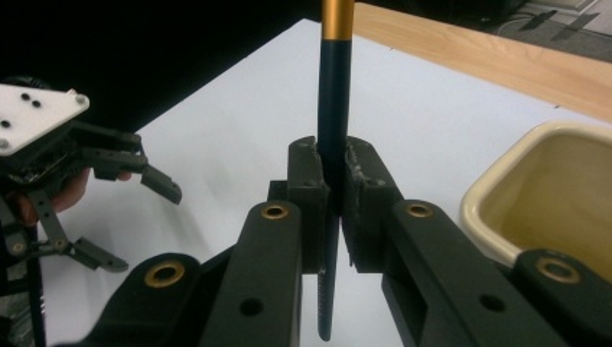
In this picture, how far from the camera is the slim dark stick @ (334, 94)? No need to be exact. 0.09 m
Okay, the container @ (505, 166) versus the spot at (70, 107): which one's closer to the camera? The container @ (505, 166)
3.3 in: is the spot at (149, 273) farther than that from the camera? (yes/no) No
